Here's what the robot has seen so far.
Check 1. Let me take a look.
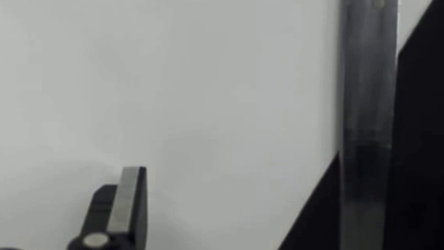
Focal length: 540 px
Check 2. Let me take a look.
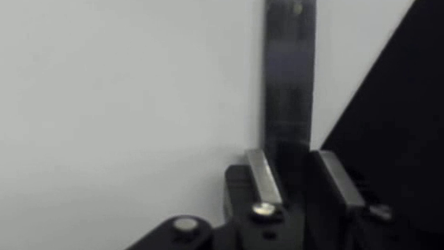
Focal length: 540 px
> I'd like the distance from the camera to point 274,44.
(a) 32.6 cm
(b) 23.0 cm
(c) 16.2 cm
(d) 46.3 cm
c
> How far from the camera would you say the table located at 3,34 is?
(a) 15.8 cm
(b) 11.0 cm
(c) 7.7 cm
a
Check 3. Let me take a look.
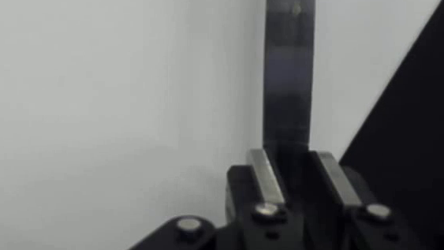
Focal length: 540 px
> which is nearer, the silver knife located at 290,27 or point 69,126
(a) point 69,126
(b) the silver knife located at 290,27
b
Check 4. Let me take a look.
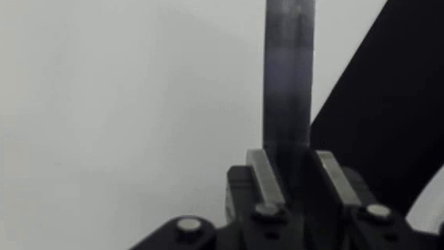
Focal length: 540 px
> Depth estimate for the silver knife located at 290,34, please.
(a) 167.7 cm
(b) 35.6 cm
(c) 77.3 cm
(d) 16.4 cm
d
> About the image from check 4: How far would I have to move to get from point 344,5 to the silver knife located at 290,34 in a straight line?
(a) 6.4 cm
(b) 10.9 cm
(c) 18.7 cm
b
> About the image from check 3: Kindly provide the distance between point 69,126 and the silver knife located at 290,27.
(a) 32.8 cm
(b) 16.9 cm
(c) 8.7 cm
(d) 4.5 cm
c
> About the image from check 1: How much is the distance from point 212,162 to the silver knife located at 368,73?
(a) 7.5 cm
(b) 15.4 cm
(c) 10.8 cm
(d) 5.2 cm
d
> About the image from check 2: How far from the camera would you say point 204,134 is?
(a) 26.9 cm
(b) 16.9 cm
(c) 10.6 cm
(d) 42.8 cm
b
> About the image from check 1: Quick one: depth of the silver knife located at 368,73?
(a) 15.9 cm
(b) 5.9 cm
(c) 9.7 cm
a
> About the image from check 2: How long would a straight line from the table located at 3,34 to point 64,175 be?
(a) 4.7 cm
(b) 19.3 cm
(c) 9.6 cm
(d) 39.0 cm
a
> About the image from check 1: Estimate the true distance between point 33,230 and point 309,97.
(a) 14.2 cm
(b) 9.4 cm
b
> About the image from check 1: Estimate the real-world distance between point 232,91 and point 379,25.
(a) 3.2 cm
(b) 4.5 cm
b
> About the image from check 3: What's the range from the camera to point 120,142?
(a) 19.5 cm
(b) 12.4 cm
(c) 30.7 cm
a
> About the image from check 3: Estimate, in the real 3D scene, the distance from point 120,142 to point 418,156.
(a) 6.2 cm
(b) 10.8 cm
b
